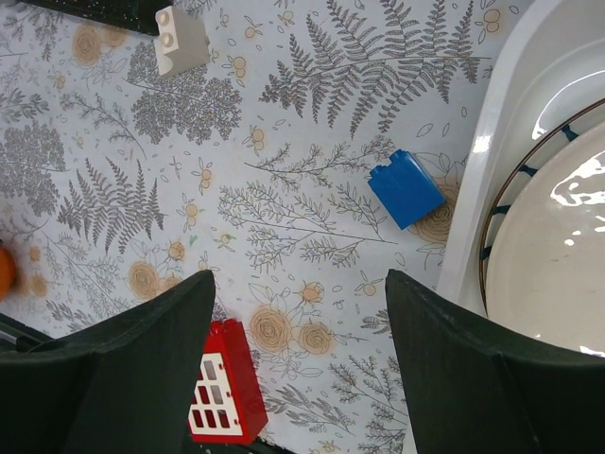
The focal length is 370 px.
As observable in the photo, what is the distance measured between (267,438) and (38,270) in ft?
1.102

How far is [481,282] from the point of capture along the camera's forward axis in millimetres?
224

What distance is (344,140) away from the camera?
0.891 ft

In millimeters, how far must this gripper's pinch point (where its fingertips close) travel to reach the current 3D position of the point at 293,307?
166

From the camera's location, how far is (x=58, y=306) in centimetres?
43.6

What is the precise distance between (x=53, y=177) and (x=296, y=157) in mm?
296

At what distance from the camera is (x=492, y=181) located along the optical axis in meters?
0.213

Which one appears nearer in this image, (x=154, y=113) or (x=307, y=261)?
(x=307, y=261)

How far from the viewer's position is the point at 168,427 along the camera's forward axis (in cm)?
10.0

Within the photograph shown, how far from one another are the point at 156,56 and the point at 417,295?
324 millimetres

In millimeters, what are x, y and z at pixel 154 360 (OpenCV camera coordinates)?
(-36, 32, 90)

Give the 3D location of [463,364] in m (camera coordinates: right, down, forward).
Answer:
(0.034, 0.028, 0.078)

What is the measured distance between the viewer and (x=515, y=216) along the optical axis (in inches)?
8.24

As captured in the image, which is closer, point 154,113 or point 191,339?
point 191,339

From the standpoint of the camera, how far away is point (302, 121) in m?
0.282

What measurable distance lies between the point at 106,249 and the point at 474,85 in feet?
1.209

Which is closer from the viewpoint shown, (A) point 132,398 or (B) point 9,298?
(A) point 132,398

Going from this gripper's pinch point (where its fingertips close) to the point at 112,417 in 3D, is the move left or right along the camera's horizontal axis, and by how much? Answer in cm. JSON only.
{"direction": "left", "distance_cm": 3.5}

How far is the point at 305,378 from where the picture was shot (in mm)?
314

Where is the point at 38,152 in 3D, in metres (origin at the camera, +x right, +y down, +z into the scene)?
(-0.296, -0.088, 0.411)

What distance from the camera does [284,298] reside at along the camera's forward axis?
1.021ft

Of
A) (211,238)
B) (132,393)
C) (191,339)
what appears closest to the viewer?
(132,393)

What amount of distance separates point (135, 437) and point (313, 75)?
0.838 feet

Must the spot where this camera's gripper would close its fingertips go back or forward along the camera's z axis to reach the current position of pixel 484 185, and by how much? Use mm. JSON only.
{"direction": "forward", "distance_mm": 28}

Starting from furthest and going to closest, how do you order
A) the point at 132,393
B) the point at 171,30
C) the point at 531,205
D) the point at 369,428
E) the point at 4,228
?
1. the point at 4,228
2. the point at 369,428
3. the point at 171,30
4. the point at 531,205
5. the point at 132,393

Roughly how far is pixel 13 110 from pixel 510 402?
535 millimetres

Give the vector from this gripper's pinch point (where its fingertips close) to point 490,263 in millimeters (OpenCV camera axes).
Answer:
(111, 0, 67)
